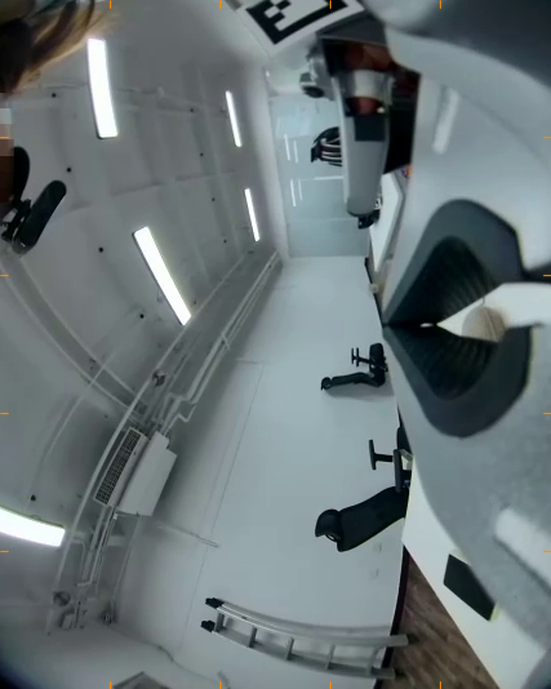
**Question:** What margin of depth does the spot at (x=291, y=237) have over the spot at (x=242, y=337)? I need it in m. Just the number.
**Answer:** 1.15

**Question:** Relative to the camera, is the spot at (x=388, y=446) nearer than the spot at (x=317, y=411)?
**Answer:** Yes

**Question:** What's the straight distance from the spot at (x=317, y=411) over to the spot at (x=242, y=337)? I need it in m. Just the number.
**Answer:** 1.92

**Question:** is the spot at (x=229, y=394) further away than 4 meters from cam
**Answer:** No

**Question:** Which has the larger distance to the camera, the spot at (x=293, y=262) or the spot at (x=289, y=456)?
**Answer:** spot at (x=293, y=262)

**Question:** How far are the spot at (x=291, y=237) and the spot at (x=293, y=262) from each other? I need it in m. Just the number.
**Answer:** 0.72

